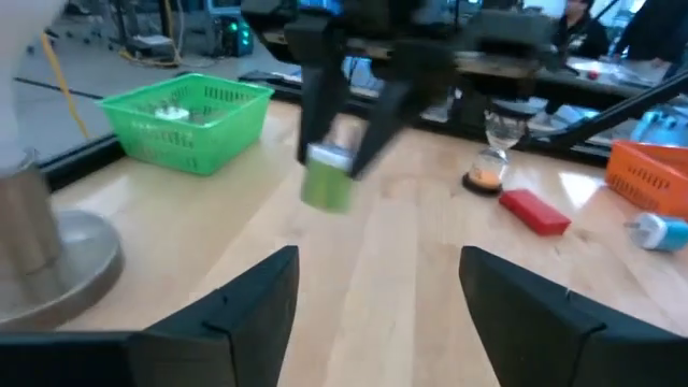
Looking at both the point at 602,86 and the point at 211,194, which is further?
the point at 602,86

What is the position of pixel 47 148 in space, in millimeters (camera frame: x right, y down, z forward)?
(-1605, -259, 1848)

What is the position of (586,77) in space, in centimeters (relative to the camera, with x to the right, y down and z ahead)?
(55.7, -27.7, 80.1)

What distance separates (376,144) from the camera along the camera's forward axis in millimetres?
200

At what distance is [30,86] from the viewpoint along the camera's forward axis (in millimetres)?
2562

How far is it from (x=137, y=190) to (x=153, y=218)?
4.8 centimetres

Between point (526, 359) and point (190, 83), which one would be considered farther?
point (190, 83)

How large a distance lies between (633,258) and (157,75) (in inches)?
144.64

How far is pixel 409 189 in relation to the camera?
37.1 centimetres

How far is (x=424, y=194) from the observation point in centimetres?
36.8

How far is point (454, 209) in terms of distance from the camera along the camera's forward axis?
351 millimetres

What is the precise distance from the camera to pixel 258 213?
30.0cm

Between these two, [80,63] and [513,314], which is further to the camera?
[80,63]

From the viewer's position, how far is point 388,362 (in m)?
0.195

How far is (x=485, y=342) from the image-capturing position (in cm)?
9.2

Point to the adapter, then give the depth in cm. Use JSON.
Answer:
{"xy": [325, 177], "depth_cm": 20.5}

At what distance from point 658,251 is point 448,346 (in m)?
0.275

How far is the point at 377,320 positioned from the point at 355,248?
0.069m
